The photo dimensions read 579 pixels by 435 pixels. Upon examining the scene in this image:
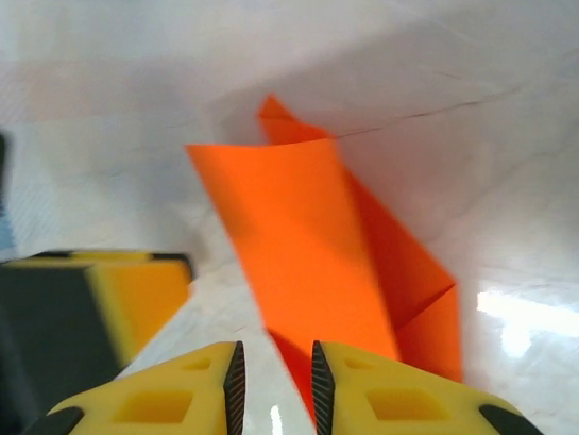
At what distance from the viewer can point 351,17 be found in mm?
134

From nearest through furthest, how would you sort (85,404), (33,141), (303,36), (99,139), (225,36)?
(85,404) → (303,36) → (225,36) → (99,139) → (33,141)

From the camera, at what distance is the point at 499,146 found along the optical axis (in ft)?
0.380

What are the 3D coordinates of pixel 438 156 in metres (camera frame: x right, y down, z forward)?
(0.045, -0.018, 0.128)

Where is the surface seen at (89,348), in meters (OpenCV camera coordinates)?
(-0.065, 0.042, 0.133)

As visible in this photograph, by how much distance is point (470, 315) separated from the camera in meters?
0.135

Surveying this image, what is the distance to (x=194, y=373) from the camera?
0.074 meters

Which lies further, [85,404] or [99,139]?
[99,139]

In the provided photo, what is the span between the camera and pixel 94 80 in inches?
10.37

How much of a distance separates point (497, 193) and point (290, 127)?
3.09 inches

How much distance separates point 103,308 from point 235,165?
0.078m

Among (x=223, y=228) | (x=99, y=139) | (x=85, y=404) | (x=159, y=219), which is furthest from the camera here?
(x=99, y=139)

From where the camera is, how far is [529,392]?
0.130 metres

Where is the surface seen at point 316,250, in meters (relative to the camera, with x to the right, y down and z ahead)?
(0.010, 0.013, 0.167)

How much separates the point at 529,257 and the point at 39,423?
12.0cm

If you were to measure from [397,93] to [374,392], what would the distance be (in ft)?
0.306

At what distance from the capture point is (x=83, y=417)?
0.060m

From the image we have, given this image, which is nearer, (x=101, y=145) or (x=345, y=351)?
(x=345, y=351)

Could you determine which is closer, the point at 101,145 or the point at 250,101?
the point at 250,101

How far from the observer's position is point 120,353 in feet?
0.446

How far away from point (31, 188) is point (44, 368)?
1.167 feet

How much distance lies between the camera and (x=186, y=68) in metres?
0.197
